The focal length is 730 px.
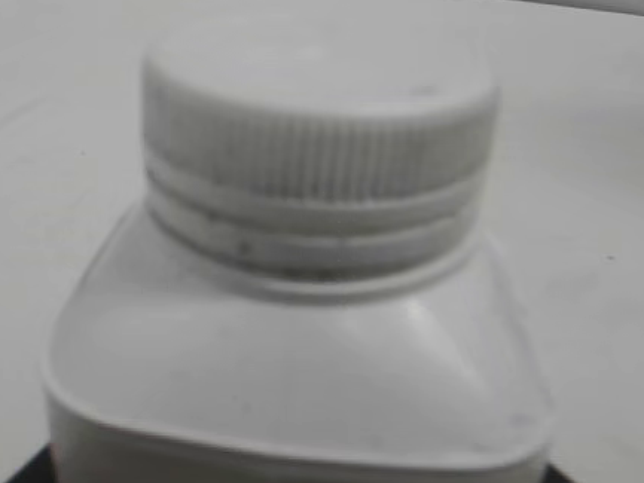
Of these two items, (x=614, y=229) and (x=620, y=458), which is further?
(x=614, y=229)

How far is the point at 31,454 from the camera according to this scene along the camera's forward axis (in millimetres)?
196

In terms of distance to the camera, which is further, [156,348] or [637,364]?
[637,364]

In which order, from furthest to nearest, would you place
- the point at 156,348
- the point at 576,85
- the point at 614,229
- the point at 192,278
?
1. the point at 576,85
2. the point at 614,229
3. the point at 192,278
4. the point at 156,348

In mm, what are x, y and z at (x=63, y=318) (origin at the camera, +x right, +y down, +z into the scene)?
(-85, 25, 236)

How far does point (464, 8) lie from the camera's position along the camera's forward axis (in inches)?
24.98

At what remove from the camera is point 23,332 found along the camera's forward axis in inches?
9.21

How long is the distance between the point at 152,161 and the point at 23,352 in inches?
5.36

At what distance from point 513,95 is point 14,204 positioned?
1.037ft

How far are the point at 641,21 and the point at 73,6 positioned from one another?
477mm

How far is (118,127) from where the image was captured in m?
0.37

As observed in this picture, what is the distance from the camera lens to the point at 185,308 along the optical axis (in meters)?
0.24

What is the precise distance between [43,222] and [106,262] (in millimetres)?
41

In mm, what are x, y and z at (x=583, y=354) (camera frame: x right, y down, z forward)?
(91, 40, 267)

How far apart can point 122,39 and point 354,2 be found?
22.1 centimetres

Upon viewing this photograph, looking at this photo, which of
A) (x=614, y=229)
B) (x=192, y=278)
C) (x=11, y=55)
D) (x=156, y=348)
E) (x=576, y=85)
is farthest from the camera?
(x=576, y=85)

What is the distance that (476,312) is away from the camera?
272mm

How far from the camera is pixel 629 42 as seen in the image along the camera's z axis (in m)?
0.60

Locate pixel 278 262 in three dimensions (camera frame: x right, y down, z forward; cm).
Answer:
(-1.7, 0.8, 28.1)

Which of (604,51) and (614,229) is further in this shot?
(604,51)

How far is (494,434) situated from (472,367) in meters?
0.03

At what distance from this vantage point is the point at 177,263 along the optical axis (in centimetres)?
27.2

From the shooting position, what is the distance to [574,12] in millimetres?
659
